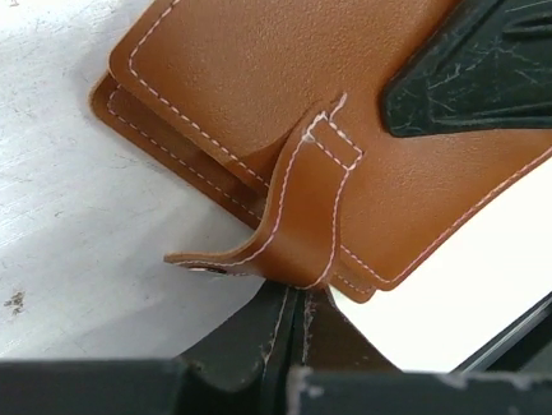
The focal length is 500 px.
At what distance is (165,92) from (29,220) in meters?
0.042

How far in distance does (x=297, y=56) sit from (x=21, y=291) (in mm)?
84

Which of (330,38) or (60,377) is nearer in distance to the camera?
(60,377)

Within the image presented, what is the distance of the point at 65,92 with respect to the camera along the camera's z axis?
0.373 feet

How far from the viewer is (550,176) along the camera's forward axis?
199 millimetres

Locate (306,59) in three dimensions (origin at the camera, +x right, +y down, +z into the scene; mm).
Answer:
(7, -34, 116)

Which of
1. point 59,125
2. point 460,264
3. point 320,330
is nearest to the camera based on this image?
point 320,330

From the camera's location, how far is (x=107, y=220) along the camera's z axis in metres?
0.125

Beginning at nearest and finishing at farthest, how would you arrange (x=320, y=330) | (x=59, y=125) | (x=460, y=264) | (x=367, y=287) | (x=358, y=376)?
1. (x=358, y=376)
2. (x=320, y=330)
3. (x=59, y=125)
4. (x=367, y=287)
5. (x=460, y=264)

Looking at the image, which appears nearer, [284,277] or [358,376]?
[358,376]

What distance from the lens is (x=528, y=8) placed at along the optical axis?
10.7 cm

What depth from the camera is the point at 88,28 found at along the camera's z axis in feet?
0.369

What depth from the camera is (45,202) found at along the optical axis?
0.385 ft

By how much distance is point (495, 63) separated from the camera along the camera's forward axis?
114 mm

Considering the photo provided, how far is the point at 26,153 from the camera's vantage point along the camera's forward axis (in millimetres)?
113

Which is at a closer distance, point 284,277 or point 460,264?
point 284,277

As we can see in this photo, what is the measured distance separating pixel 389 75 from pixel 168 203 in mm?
64

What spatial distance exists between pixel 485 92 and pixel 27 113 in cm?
10.4

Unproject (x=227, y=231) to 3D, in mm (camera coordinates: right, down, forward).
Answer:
(-13, 7, 139)

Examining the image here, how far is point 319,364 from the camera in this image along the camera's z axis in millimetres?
75

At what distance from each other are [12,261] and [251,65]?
0.229 ft

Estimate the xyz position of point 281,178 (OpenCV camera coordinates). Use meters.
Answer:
(0.001, -0.007, 0.115)

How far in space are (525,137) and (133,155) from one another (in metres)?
0.108
